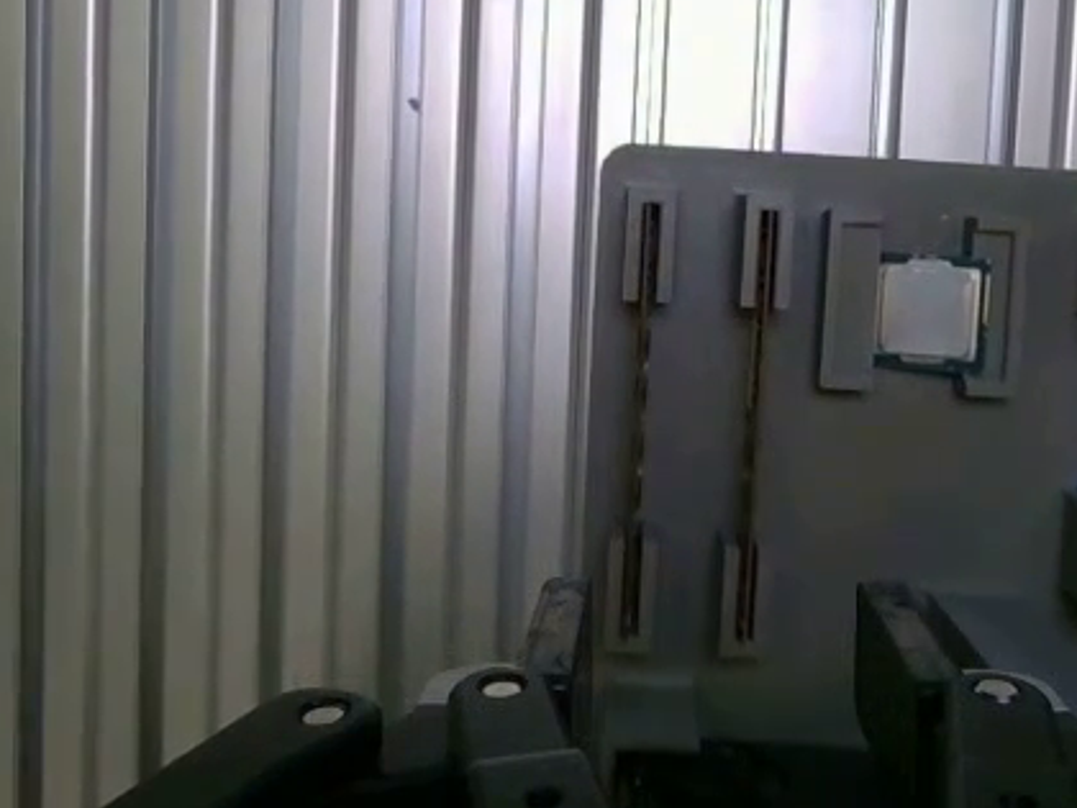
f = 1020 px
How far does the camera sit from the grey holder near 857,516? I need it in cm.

Its depth is about 33 cm.

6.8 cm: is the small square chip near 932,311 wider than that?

No

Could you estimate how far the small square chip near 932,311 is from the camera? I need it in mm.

It's 324 mm away.

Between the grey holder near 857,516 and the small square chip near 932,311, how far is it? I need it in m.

0.07 m or so.

